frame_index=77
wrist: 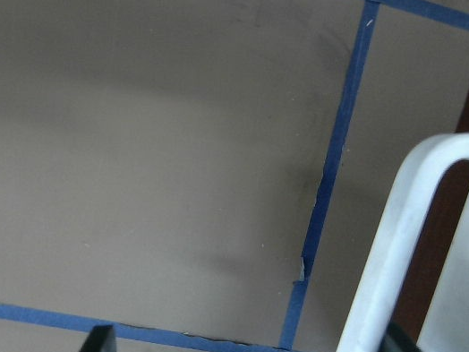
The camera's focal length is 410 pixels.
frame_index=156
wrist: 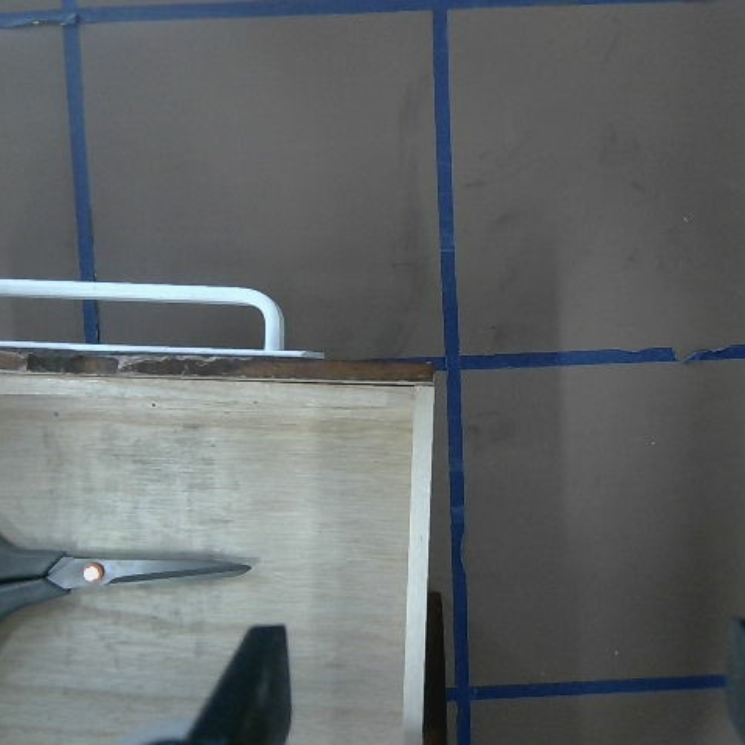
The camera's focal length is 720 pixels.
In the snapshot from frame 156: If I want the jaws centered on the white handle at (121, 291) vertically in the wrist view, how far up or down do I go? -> up: 3.2 in
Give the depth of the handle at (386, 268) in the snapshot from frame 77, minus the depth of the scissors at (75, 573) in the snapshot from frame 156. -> -8.6 in
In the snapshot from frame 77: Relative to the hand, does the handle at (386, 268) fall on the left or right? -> right
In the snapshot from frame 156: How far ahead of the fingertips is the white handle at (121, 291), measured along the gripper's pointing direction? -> about 7.6 in
